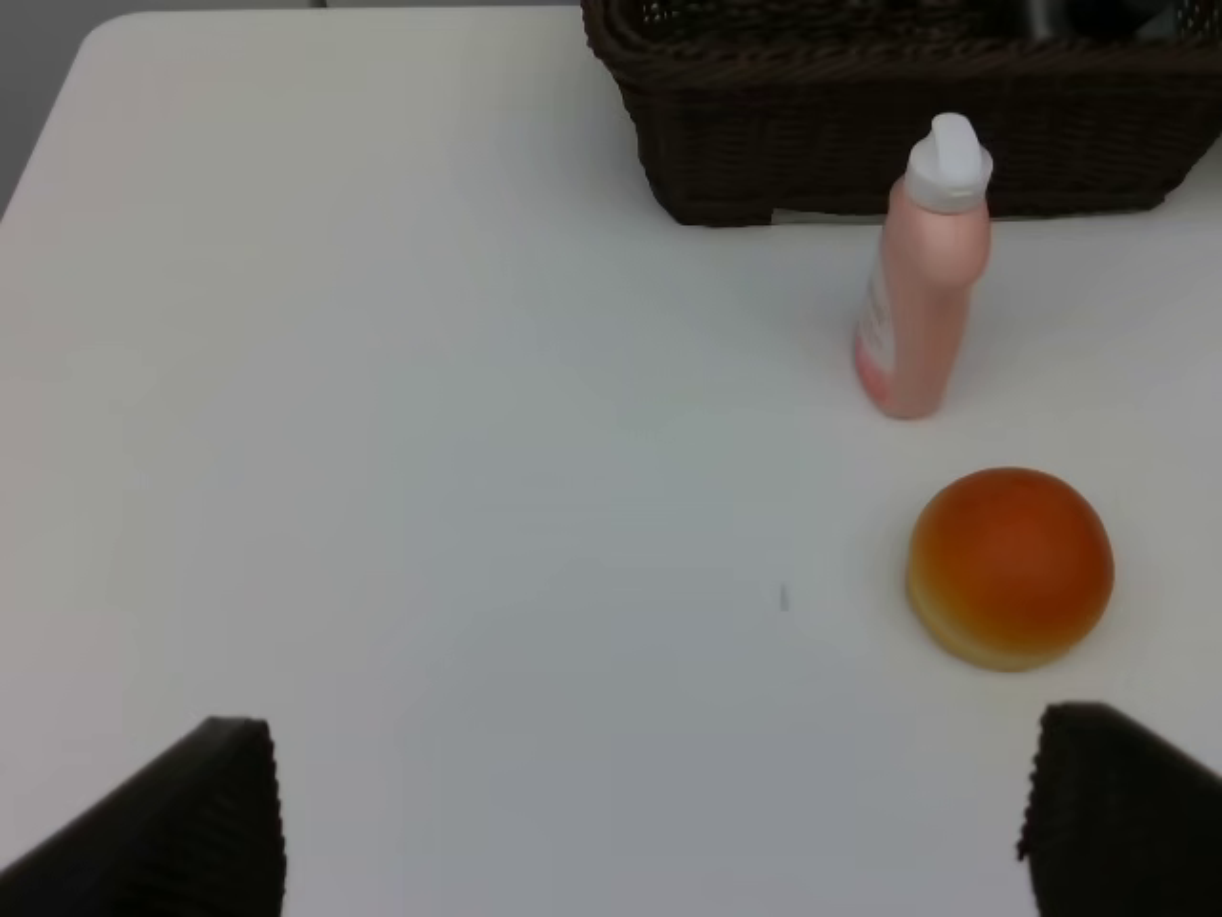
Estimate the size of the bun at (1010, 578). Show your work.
Actual size ≈ 6.8 cm
Edges: (1010, 469), (1010, 669)
Size in the image = 669 - 469 = 200 px
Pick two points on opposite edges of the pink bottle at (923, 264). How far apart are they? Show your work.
Actual size ≈ 3.6 cm
Edges: (879, 254), (977, 278)
Size in the image = √((977 - 879)² + (278 - 254)²) = 101 px
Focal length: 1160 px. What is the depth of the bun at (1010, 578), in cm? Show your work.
Depth = focal length × actual size / size in the image = 1160 × 6.8 / 200 = 39.4 cm
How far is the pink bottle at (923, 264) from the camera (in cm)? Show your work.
Depth = focal length × actual size / size in the image = 1160 × 3.6 / 101 = 41.3 cm
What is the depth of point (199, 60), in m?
0.618
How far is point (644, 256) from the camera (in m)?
0.533
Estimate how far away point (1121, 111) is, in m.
0.471
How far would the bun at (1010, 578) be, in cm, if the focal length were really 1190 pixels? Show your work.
Depth = focal length × actual size / size in the image = 1190 × 6.8 / 200 = 40.5 cm
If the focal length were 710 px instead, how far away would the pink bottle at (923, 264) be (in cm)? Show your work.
Depth = focal length × actual size / size in the image = 710 × 3.6 / 101 = 25.3 cm
